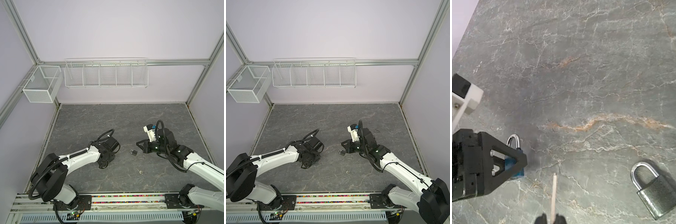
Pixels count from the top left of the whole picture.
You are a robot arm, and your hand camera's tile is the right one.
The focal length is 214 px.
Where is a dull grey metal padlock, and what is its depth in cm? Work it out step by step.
Position in the image: (657, 192)
Opposite edges: (639, 197), (664, 178)
Size in pixels = sqrt((664 - 639)**2 + (197 - 178)**2) = 31 px
Physical size ~ 3.1 cm
Depth = focal length * physical size / size in pixels = 214 * 3.1 / 31 = 21.4 cm
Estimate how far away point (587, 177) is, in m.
0.27
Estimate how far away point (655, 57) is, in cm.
26.6
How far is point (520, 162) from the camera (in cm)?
29.6
